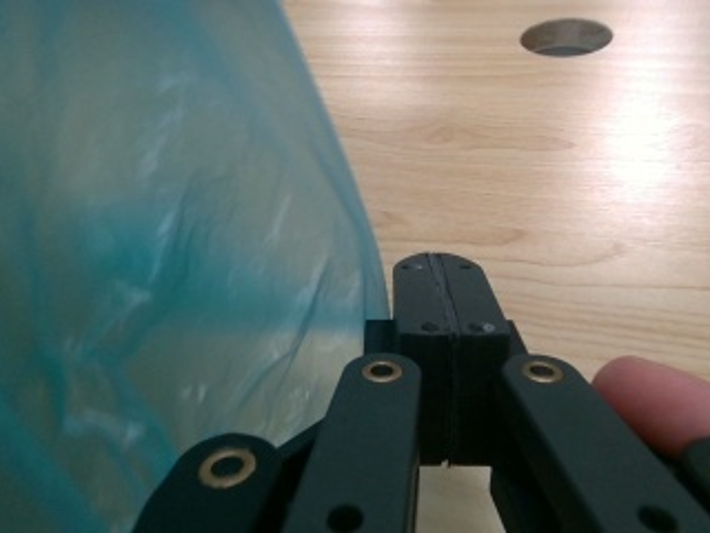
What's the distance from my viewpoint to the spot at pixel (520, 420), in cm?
6.3 centimeters
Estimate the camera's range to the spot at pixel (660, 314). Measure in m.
0.138 meters
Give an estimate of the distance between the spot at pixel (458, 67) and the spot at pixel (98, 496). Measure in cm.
25.0 centimeters
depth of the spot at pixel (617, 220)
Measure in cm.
16.6 centimeters
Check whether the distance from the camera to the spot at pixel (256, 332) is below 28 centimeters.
yep
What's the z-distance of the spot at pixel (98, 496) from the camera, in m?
0.112 meters
